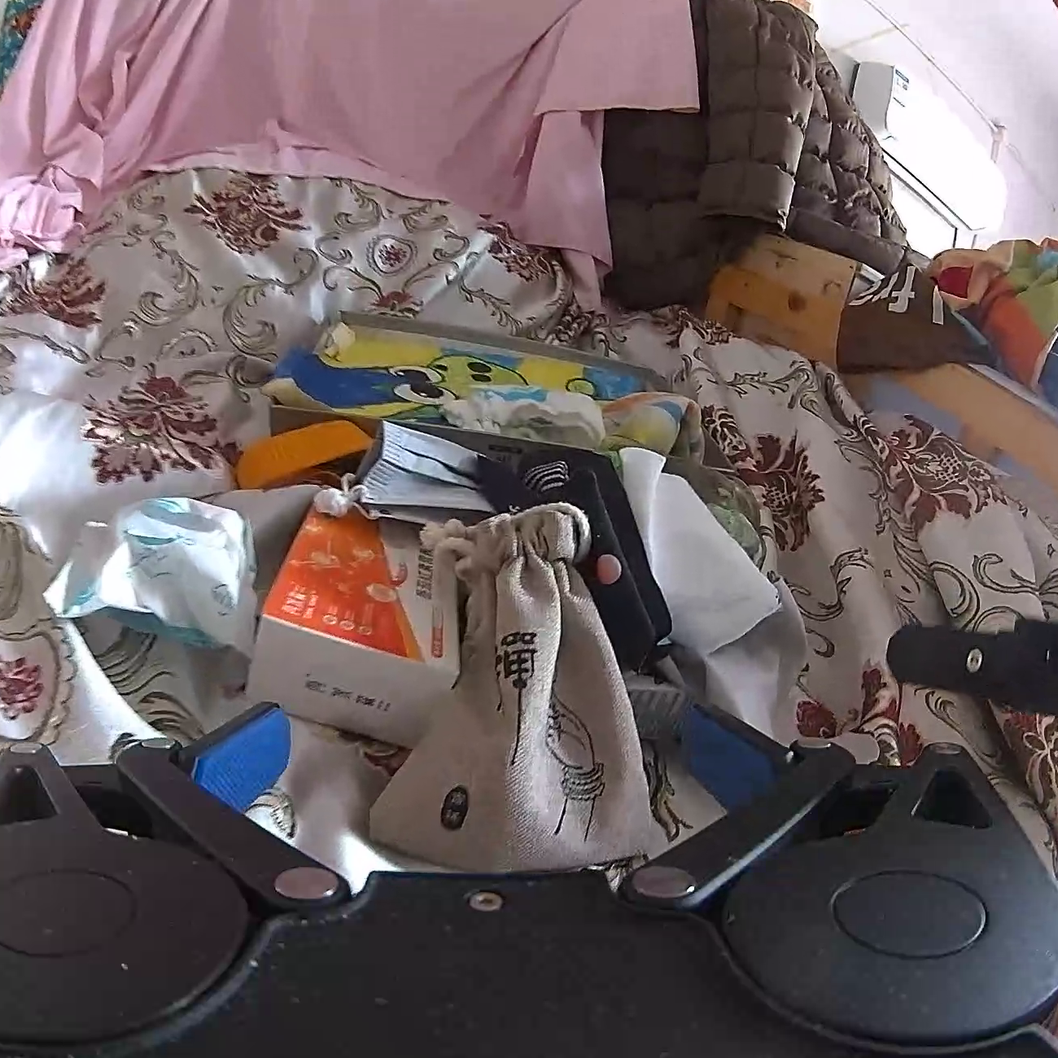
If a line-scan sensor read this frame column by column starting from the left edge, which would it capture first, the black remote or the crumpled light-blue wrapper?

the crumpled light-blue wrapper

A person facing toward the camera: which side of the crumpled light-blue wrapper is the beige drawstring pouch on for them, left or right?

left

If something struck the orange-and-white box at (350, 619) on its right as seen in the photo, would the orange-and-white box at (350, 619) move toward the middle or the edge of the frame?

the edge

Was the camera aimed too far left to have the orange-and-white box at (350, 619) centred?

no

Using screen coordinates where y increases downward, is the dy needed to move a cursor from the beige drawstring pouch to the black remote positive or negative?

negative

